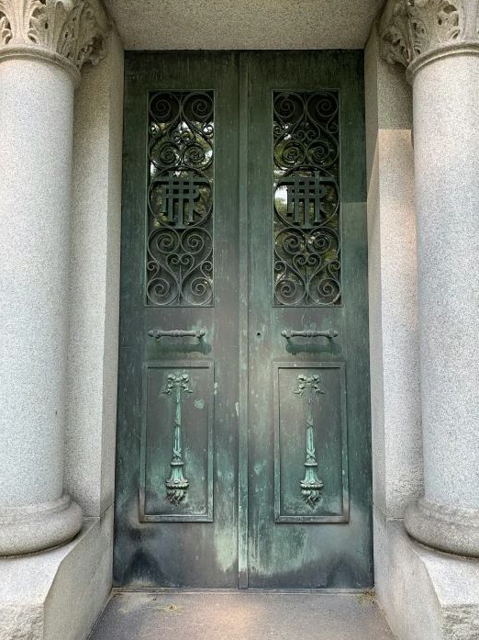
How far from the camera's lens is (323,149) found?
4.45m

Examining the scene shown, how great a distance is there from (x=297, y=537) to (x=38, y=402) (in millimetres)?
2278

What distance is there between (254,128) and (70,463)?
305 centimetres

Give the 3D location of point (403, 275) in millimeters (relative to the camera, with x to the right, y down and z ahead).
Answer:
(1221, -328, 3912)

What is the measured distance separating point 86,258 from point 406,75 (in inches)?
107

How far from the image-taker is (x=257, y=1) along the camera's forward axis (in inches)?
154

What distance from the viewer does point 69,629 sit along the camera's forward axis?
3.16 m

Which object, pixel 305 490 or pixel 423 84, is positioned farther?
pixel 305 490

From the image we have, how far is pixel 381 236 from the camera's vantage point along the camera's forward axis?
3.95m

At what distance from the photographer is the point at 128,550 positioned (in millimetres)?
4173

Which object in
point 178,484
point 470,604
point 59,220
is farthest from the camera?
point 178,484

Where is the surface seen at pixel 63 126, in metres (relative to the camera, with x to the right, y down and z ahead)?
(-1.17, -1.29, 3.49)

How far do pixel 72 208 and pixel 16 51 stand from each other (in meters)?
1.09

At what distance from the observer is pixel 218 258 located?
4365 millimetres

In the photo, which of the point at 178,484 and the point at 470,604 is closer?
the point at 470,604

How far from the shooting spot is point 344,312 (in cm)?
431

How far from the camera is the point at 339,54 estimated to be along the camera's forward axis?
4501 mm

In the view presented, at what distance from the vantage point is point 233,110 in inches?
176

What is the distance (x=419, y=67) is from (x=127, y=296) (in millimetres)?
2743

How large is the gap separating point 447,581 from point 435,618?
20 centimetres

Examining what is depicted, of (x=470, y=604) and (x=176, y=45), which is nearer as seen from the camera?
(x=470, y=604)

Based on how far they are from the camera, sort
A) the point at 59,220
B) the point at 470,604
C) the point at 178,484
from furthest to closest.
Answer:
the point at 178,484
the point at 59,220
the point at 470,604

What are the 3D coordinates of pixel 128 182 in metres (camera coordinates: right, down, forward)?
(-0.93, -1.16, 4.43)
